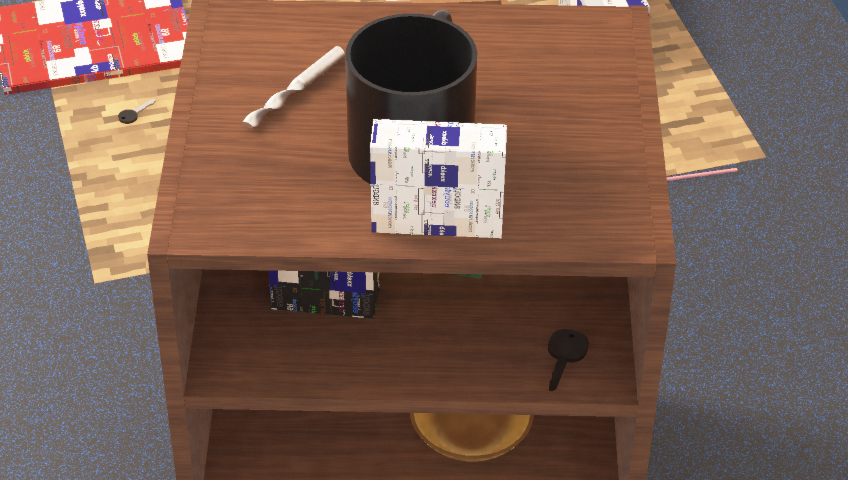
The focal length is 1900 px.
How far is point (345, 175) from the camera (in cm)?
124.0
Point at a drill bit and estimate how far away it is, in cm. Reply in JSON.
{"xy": [296, 85], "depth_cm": 129.6}
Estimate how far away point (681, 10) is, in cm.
205.2
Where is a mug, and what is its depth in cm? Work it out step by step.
Location: (407, 67)
Opposite edges: (347, 98), (475, 95)
Size in the image = √((475 − 347)² + (98 − 95)²) = 128 px
True size ≈ 8.1 cm
Depth = focal length × true size ÷ size in the image = 1900 × 8.1 ÷ 128 = 120.2 cm
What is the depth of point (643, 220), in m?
1.212
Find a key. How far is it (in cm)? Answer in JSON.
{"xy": [132, 114], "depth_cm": 191.4}
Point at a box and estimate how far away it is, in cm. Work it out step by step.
Location: (437, 178)
Opposite edges: (371, 175), (503, 181)
Size in the image = √((503 − 371)² + (181 − 175)²) = 132 px
True size ≈ 8.1 cm
Depth = focal length × true size ÷ size in the image = 1900 × 8.1 ÷ 132 = 116.6 cm
